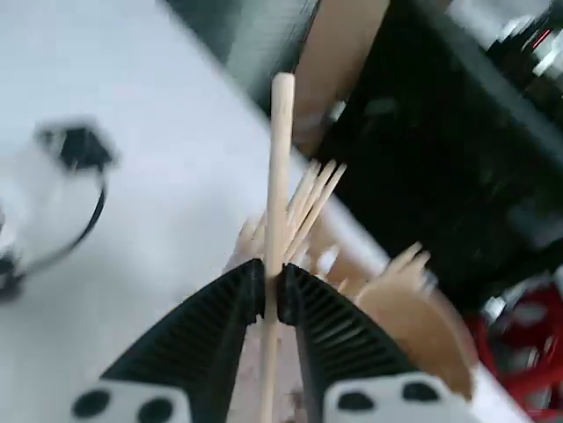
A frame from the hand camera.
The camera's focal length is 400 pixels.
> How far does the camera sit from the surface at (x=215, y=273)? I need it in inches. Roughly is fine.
Roughly 15 inches from the viewpoint.
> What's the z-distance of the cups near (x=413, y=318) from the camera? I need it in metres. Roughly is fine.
Approximately 0.24 metres.
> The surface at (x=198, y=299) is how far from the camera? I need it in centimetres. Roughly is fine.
Around 11 centimetres.
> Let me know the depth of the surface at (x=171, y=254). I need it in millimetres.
It's 366 millimetres away.
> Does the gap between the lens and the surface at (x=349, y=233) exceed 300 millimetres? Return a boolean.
True
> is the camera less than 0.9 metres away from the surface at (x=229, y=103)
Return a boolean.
True
